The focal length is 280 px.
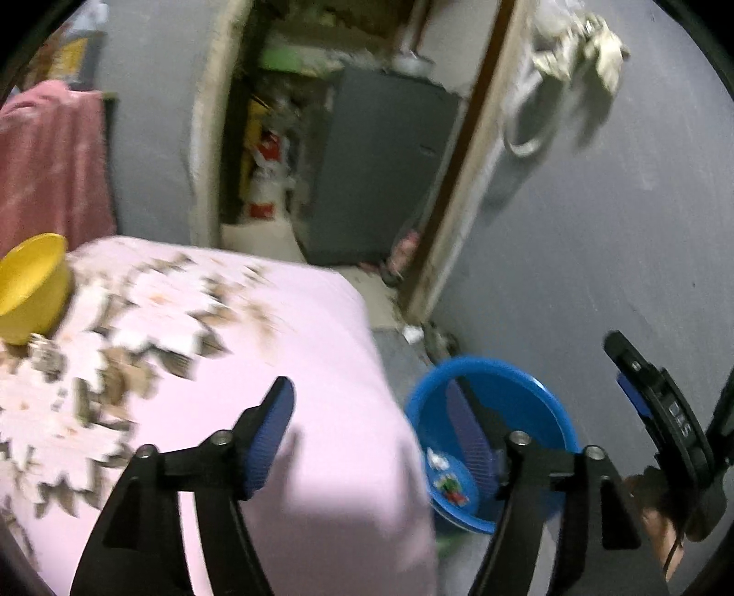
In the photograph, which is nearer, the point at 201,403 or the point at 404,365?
the point at 201,403

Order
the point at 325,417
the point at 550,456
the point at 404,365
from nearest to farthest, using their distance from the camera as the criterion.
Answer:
the point at 550,456 < the point at 325,417 < the point at 404,365

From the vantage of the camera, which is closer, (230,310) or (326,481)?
(326,481)

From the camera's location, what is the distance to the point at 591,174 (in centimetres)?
46.3

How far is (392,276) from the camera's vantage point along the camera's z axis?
4.009ft

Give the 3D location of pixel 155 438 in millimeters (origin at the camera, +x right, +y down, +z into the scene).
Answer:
(-143, 87, 133)

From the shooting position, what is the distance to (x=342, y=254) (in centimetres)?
120.5

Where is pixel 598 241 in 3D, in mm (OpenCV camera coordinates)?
(535, -158, 479)

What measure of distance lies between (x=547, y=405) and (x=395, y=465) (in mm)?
322

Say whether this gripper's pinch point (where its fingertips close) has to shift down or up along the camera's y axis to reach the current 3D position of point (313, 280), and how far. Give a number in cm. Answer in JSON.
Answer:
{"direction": "up", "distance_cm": 6.5}

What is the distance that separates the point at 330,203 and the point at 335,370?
36.44 inches

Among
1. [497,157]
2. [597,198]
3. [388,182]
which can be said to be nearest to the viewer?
[597,198]

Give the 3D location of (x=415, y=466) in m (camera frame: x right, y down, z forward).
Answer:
(0.034, 0.112, 0.177)

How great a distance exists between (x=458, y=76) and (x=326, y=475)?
4.483 feet

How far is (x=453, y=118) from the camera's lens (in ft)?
2.98

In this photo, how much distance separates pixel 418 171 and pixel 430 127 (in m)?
0.20

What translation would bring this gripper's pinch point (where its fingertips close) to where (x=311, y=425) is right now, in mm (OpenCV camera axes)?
(-38, 42, 42)

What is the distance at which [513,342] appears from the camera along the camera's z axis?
2.450 feet

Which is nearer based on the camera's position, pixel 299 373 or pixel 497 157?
pixel 299 373

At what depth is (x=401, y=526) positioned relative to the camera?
13.7 centimetres

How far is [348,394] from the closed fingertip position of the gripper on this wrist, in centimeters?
7.3

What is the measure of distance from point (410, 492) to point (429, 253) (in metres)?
0.83

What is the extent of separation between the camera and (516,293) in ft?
2.42

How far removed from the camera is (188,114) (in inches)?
15.15

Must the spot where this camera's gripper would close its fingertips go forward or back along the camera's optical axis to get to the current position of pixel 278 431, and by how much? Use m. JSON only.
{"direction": "back", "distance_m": 0.037}

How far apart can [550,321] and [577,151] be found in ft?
1.51

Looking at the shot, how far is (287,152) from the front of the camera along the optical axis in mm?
1294
